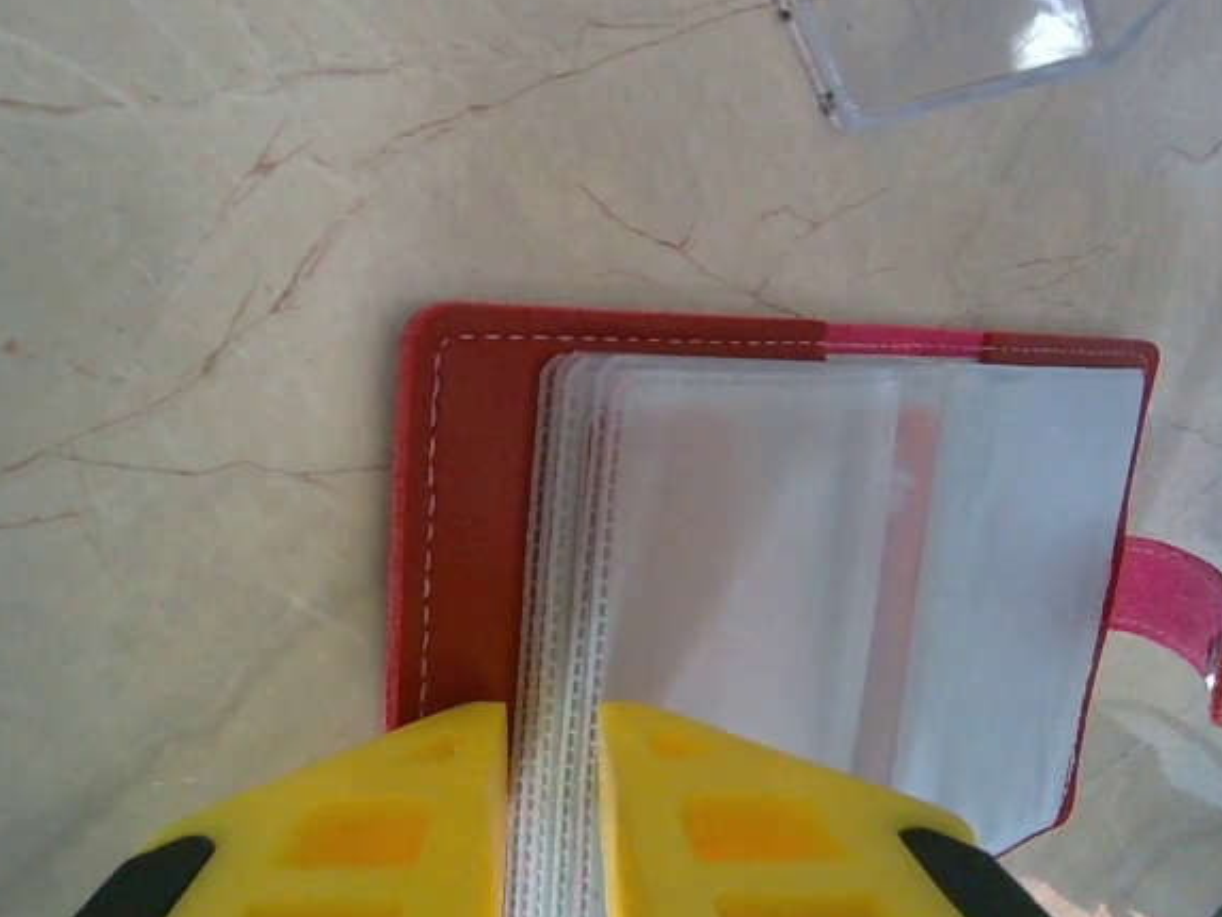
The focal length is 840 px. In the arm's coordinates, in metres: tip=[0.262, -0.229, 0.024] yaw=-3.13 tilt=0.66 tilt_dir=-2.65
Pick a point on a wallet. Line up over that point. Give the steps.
Wallet: at (828, 542)
Spot straight below the gripper: (546, 741)
Error right in the image ≈ 0.045 m
Error up in the image ≈ 0.015 m
Image right, in the arm's axes = (cos(yaw), sin(yaw)) = (cos(-3.13), sin(-3.13)) = (-1.000, -0.012)
Image up, in the arm's axes = (-sin(yaw), cos(yaw)) = (0.012, -1.000)
Move = error right * image right + error up * image up = 0.045 * (-1.000, -0.012) + 0.015 * (0.012, -1.000) = (-0.045, -0.016) m
Goal = tip + move = (0.262, -0.229) + (-0.045, -0.016) = (0.217, -0.245) m
Distance to move = sqrt((-0.045)^2 + (-0.016)^2) = 0.048 m
Lined up before the move (within 0.02 m)? 0.048 >= 0.02, so no
